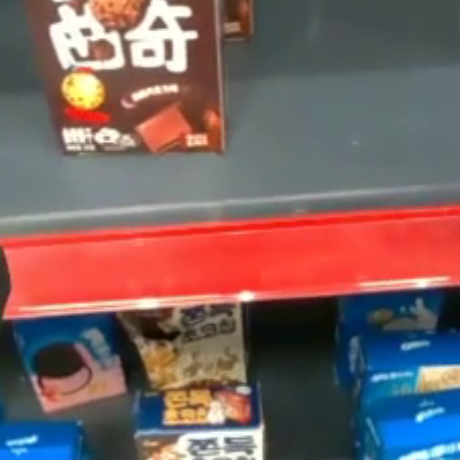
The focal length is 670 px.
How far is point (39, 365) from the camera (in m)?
0.72
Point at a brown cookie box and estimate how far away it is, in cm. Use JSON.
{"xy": [121, 1], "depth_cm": 30.1}
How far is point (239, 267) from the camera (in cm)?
33.3
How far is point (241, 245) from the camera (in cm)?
32.7
